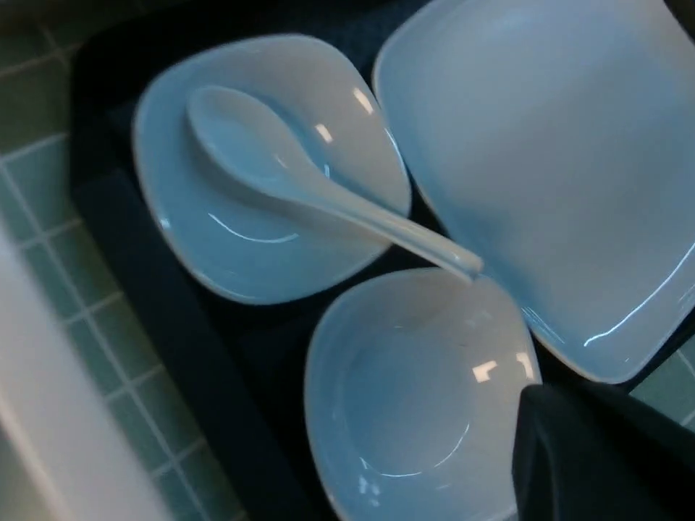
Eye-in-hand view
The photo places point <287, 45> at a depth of 31.1 centimetres.
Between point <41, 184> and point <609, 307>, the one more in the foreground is point <41, 184>.
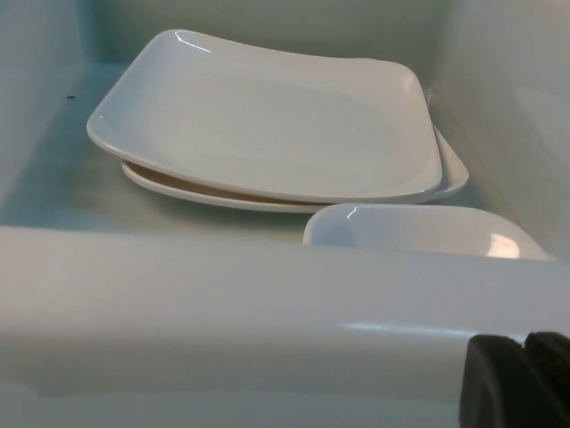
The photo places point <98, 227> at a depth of 36.8 centimetres.
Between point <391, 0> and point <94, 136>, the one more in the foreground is point <94, 136>.
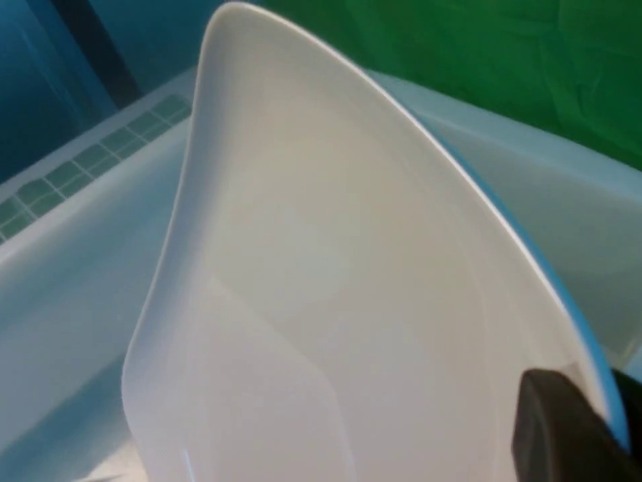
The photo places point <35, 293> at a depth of 46.7 centimetres.
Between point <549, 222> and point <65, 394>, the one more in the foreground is point <549, 222>.
